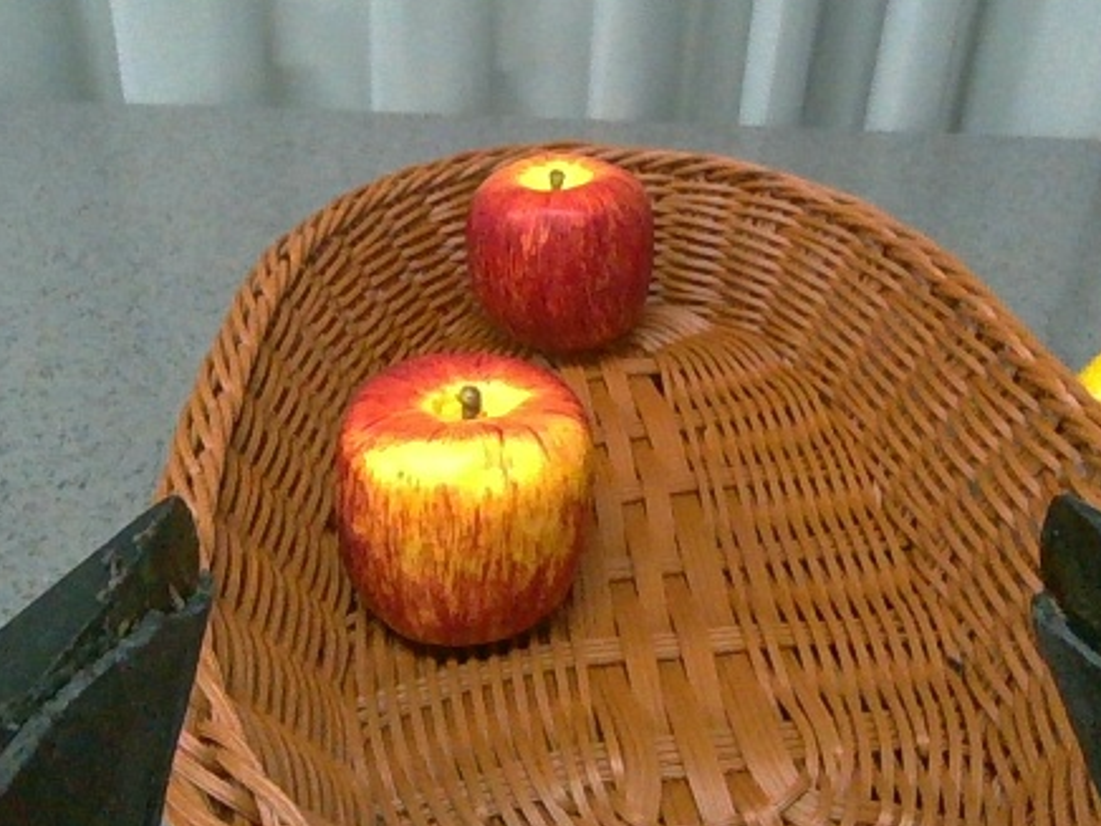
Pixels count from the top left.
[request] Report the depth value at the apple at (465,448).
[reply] about 9.4 inches
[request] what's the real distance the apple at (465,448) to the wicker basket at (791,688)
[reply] about 4.1 inches
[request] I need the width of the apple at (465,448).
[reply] about 2.5 inches
